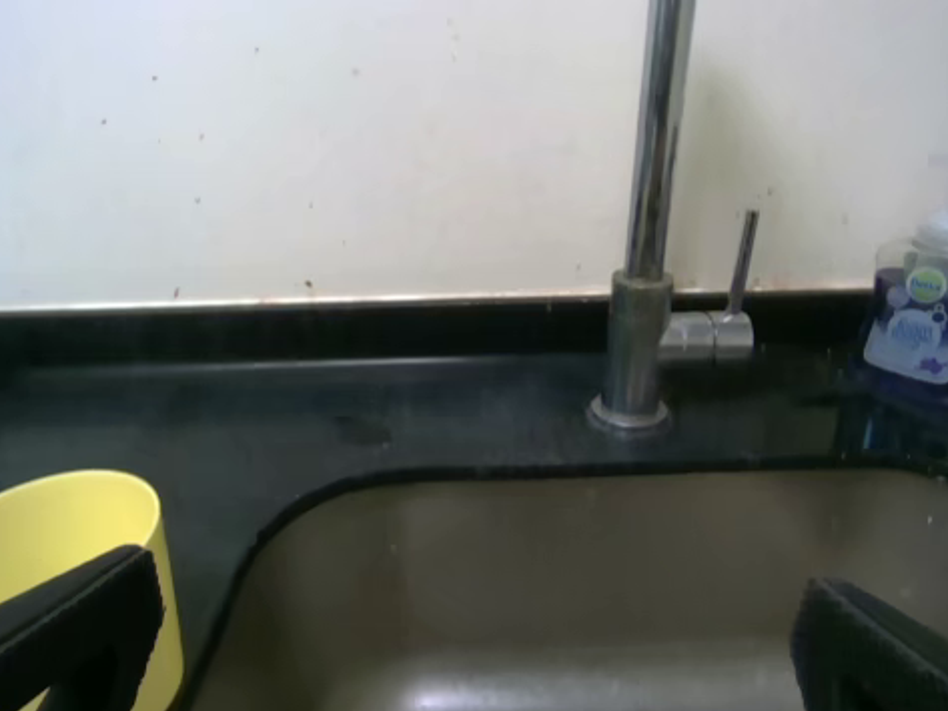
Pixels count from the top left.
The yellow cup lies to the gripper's left.
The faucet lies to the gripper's right.
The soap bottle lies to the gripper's right.
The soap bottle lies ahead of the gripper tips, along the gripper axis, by 31 centimeters.
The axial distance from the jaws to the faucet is 28 centimeters.
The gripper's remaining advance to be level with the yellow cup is 12 centimeters.
